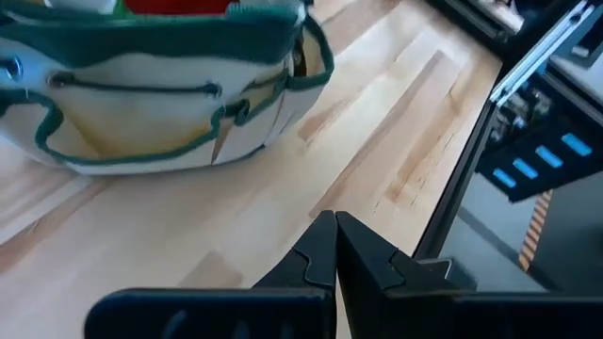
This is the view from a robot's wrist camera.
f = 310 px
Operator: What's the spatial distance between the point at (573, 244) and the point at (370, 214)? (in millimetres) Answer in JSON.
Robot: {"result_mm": 1899}
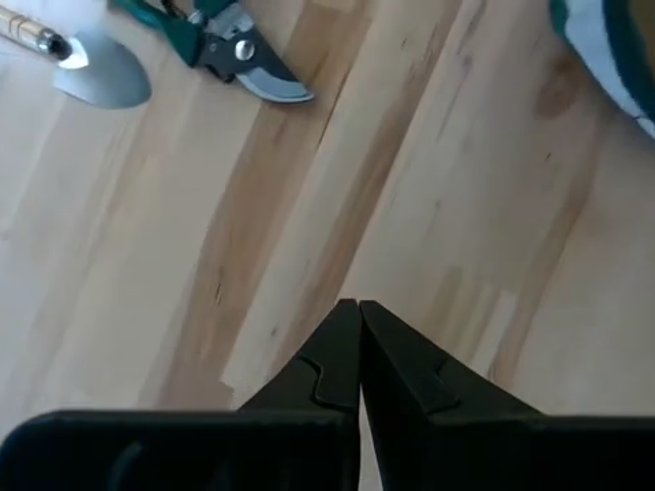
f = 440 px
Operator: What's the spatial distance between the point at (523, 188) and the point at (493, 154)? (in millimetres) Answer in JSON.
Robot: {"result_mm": 24}
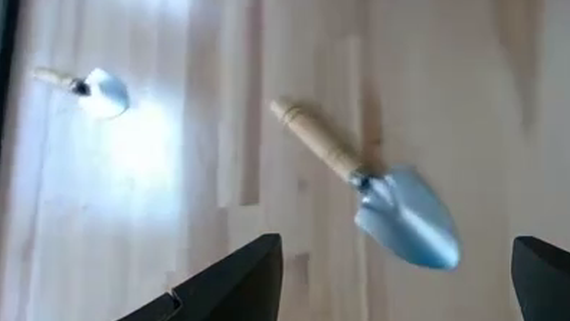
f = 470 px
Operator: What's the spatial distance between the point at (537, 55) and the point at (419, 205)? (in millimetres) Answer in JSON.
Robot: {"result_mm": 111}
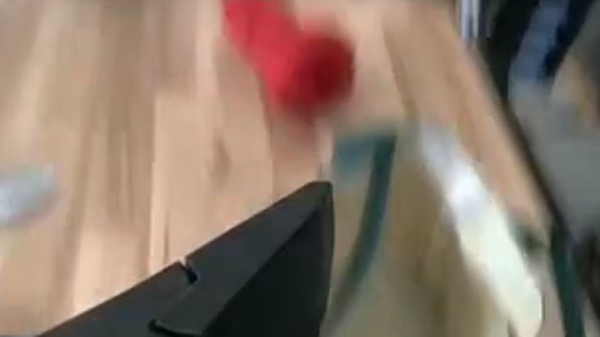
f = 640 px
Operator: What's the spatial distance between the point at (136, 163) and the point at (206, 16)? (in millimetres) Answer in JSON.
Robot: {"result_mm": 184}
